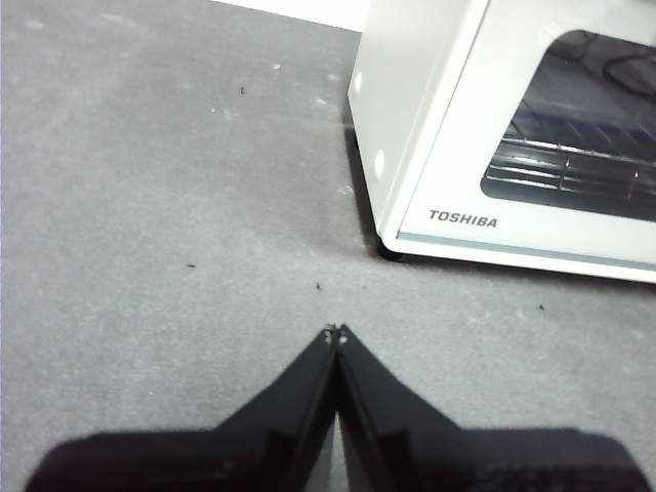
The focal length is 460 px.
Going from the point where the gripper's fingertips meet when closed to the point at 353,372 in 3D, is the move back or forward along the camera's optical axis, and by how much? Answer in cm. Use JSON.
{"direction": "back", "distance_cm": 2.4}

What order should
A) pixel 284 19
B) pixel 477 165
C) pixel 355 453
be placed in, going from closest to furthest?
pixel 355 453 < pixel 477 165 < pixel 284 19

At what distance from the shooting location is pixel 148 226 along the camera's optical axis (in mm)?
276

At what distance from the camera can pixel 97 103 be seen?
0.37 metres

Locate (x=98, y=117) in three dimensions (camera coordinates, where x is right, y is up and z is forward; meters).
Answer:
(-0.178, 0.097, 0.352)

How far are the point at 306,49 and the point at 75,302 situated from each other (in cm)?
44.2

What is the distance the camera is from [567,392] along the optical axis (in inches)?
9.81

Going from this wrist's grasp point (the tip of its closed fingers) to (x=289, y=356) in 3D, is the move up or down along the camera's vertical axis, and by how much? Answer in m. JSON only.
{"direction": "down", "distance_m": 0.024}

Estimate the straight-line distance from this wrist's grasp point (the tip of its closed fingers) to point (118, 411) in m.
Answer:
0.12

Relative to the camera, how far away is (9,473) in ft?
0.54

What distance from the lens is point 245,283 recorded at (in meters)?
0.26

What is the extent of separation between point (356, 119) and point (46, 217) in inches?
8.87

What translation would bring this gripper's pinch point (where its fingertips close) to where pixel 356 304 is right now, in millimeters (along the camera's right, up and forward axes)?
(11, -4, 141)

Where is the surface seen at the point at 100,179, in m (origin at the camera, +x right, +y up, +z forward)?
(-0.149, 0.043, 0.298)

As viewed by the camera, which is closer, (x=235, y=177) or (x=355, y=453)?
(x=355, y=453)

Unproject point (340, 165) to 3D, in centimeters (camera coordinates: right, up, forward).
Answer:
(0.4, 6.6, 37.8)

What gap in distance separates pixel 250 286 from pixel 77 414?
101mm

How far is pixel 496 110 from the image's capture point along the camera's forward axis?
21.2 cm

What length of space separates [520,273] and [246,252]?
7.27 inches

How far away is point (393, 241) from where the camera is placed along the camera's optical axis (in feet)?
0.87

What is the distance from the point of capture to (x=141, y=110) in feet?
1.23

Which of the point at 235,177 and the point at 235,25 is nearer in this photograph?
the point at 235,177

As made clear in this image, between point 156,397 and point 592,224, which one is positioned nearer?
point 156,397

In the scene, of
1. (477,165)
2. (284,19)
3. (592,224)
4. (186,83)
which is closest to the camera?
(477,165)

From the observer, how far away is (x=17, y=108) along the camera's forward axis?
34.0 centimetres

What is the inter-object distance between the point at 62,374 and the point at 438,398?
17.0 centimetres

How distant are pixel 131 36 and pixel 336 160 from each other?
0.28 metres
